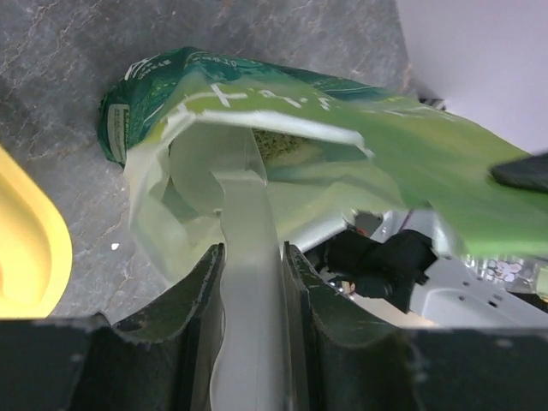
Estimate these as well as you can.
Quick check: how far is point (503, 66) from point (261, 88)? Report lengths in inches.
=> Straight line: 18.7 inches.
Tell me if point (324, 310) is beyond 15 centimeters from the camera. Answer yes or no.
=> No.
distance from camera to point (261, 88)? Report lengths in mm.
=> Approximately 174 millimeters.
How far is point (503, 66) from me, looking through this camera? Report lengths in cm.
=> Close to 50.6 centimeters.
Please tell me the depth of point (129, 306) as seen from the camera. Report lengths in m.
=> Point (129, 306) sits about 0.365 meters away.
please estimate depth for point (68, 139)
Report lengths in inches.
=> 11.6 inches from the camera.
